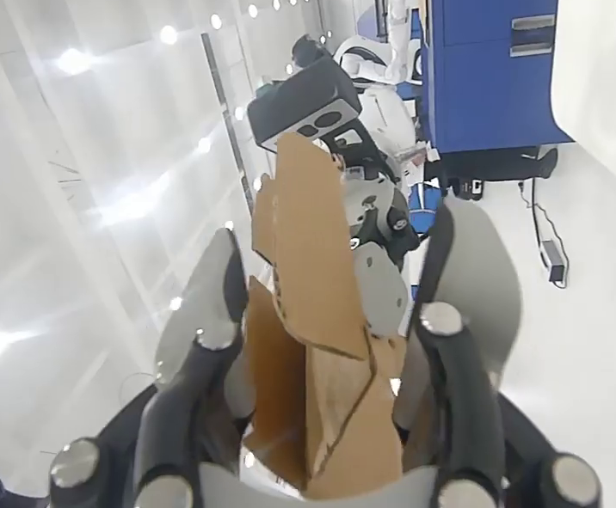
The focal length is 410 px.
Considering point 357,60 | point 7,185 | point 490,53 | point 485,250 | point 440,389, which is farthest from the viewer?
point 7,185

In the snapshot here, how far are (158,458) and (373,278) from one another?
7.63 inches

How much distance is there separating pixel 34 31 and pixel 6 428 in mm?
3659

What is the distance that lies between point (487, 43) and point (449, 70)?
0.381 feet

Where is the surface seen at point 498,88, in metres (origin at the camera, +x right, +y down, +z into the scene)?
(0.558, -0.478, 1.138)

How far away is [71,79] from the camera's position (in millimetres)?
4096

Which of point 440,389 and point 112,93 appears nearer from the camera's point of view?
point 440,389

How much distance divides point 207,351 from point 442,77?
4.154ft

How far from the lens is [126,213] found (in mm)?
4573

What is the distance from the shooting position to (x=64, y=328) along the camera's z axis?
12.659ft

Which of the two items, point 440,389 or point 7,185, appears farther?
point 7,185

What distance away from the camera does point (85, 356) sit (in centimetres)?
400.7

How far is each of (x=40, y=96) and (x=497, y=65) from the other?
13.908 feet

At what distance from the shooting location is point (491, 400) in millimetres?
73

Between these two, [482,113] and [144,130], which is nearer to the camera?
[482,113]

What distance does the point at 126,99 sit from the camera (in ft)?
15.408

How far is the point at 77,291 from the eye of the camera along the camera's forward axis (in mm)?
4007

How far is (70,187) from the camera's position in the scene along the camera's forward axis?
13.246 ft

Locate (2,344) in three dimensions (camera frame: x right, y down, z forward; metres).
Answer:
(-2.525, 0.754, 3.384)

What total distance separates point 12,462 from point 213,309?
172.56 inches

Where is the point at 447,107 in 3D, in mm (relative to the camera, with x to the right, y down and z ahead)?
(433, -441, 1201)

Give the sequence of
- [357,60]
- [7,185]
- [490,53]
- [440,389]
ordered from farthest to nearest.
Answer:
[7,185] > [357,60] > [490,53] > [440,389]

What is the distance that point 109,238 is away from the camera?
4.350 metres
